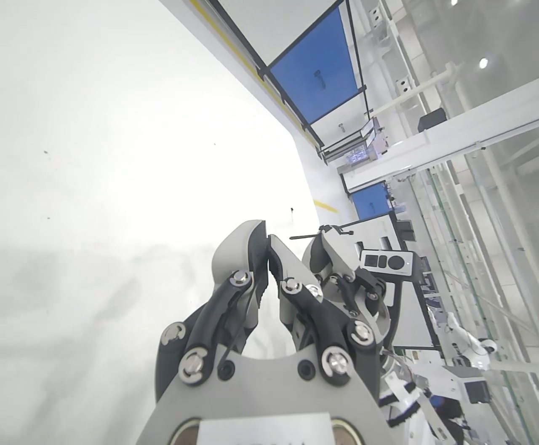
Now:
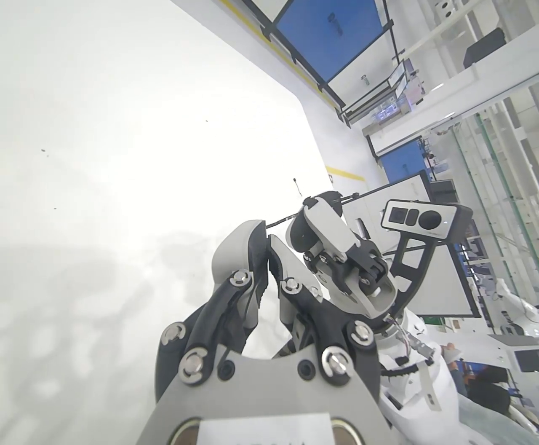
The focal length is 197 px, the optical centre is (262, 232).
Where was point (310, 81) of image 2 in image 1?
[296, 121]
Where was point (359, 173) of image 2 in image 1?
[333, 205]
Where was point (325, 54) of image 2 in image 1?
[309, 101]
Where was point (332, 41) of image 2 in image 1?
[317, 90]
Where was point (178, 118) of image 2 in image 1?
[193, 138]
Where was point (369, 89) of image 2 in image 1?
[345, 136]
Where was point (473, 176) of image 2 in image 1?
[428, 221]
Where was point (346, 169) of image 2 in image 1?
[322, 200]
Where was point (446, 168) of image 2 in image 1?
[404, 209]
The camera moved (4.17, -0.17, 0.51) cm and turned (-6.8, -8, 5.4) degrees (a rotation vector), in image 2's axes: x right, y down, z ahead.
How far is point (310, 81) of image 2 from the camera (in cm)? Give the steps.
Same point in image 1: (296, 121)
Lens distortion: small
With the camera's turn undone = (296, 121) rotated by (6.8, 8, -5.4) degrees = (316, 79)
Parallax in x = 316 - 310 = 6 px, too small to triangulate
Estimated depth ≈ 259.3 cm
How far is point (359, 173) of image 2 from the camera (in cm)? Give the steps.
Same point in image 1: (333, 205)
Lens distortion: small
With the camera's turn undone = (333, 205) rotated by (6.8, 8, -5.4) degrees = (364, 169)
Parallax in x = 364 - 359 = 5 px, too small to triangulate
Estimated depth ≈ 293.7 cm
